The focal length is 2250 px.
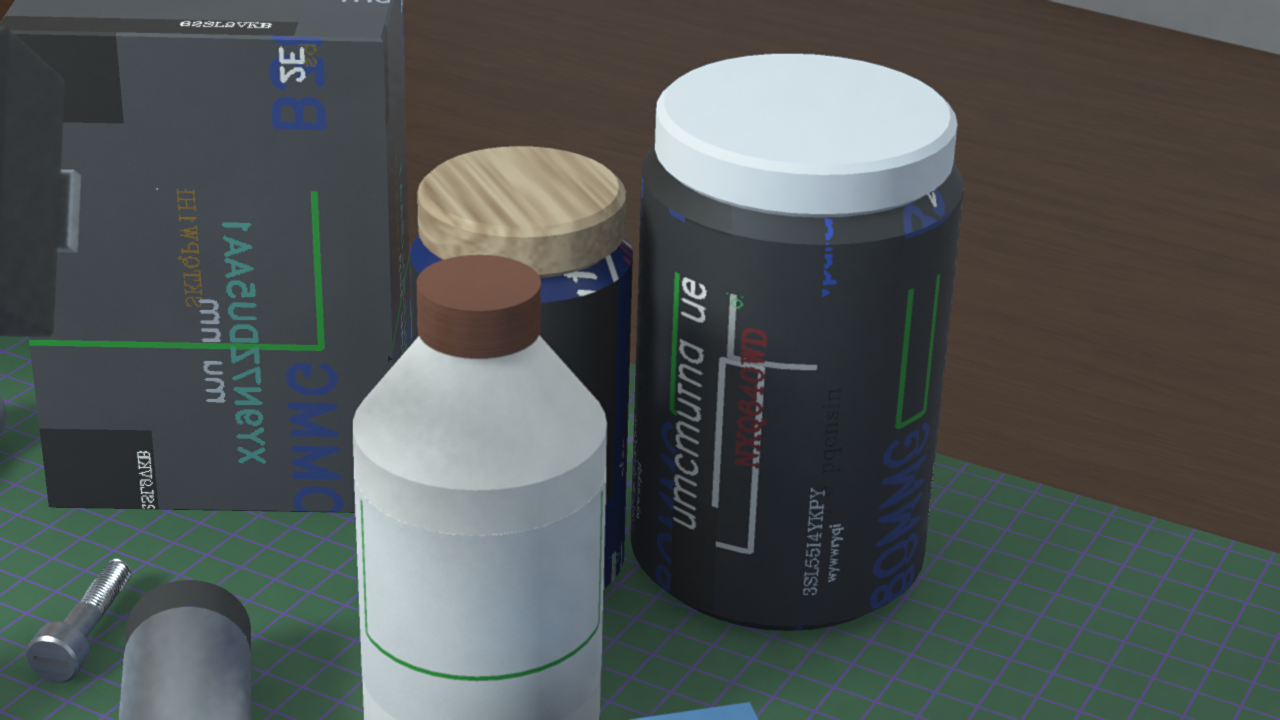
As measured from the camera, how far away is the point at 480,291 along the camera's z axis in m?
0.541

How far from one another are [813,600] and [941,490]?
96 millimetres

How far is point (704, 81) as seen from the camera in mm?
619

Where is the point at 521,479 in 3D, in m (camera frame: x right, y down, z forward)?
(-0.028, 0.029, 0.539)

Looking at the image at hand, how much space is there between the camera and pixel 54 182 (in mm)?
392

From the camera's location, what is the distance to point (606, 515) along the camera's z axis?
0.636 m

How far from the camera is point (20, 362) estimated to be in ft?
2.515

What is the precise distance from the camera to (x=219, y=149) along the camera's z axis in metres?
0.631

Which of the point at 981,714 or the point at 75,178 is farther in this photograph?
the point at 981,714

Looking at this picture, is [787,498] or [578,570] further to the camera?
[787,498]

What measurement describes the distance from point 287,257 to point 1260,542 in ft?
4.988

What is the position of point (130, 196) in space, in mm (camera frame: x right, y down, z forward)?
(-144, -46, 637)

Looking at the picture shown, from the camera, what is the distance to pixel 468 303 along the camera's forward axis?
53.5cm

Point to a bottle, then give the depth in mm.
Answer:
(480, 512), 539 mm

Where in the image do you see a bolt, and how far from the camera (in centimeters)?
(69, 636), 60.8 centimeters

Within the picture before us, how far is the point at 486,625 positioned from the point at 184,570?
0.467 feet

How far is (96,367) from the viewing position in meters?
0.664

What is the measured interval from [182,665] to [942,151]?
0.773ft
